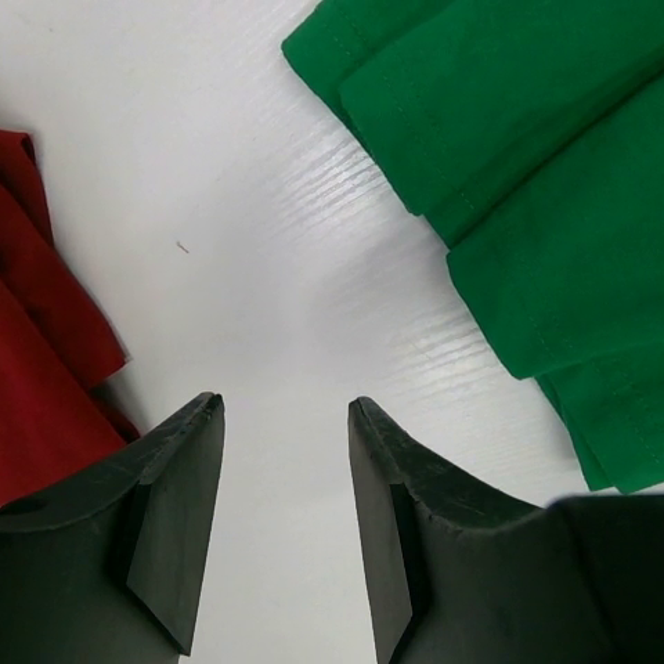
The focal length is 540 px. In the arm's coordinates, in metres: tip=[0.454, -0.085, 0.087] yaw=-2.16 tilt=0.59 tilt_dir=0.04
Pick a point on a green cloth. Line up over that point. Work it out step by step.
Green cloth: pixel (562, 134)
Going straight down, the gripper lands at: (352, 312)
Offset right in the image ≈ 0.062 m
Offset up in the image ≈ 0.067 m
Image right, in the arm's axes = (cos(yaw), sin(yaw)) = (cos(-2.16), sin(-2.16)) = (-0.556, -0.831)
Image up, in the arm's axes = (-sin(yaw), cos(yaw)) = (0.831, -0.556)
Move = offset right × image right + offset up × image up = 0.062 × (-0.556, -0.831) + 0.067 × (0.831, -0.556) = (0.021, -0.089) m
Goal = tip + move = (0.454, -0.085) + (0.021, -0.089) = (0.475, -0.174) m
Length of the move = √(0.021² + (-0.089)²) = 0.091 m
Already lined up (within 0.02 m)? 0.091 ≥ 0.02, so no
